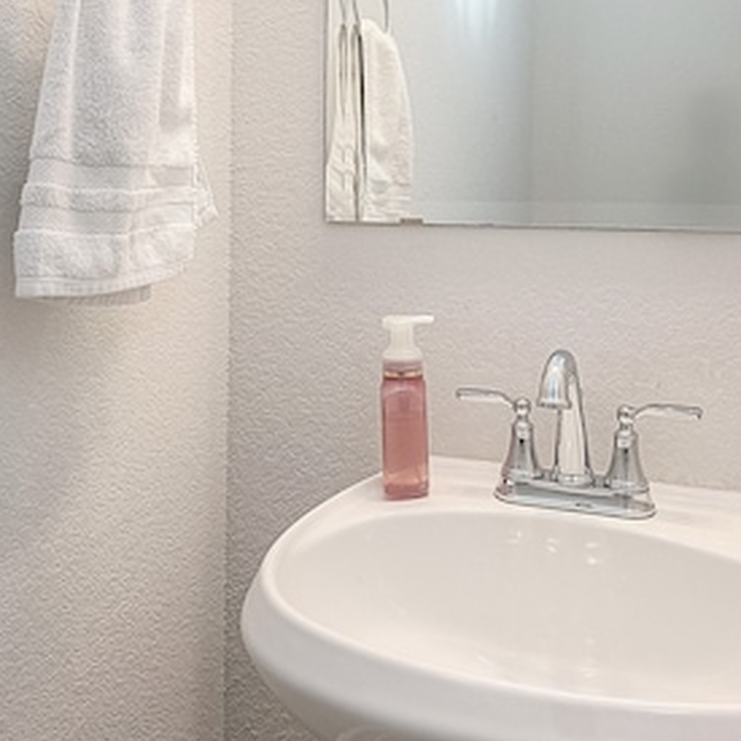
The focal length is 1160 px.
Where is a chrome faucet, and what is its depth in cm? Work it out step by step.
Location: (572, 448)
Endpoints: (456, 392), (648, 486)
Size in pixels = sqrt((648 - 456)^2 + (486 - 392)^2) = 214 px
Real size: about 20.0 cm
Depth = focal length * real size / size in pixels = 1160 * 20.0 / 214 = 108.4 cm
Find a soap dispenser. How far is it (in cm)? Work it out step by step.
Location: (405, 408)
Endpoints: (402, 316), (405, 497)
Size in pixels = sqrt((405 - 402)^2 + (497 - 316)^2) = 181 px
Real size: about 17.3 cm
Depth = focal length * real size / size in pixels = 1160 * 17.3 / 181 = 110.9 cm
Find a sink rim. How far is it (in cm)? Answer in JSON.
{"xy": [462, 483], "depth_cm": 114.5}
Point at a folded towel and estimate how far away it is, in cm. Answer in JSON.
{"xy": [111, 106], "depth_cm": 93.5}
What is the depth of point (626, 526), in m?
1.04
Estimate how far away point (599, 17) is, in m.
1.18
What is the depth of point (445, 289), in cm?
121.5
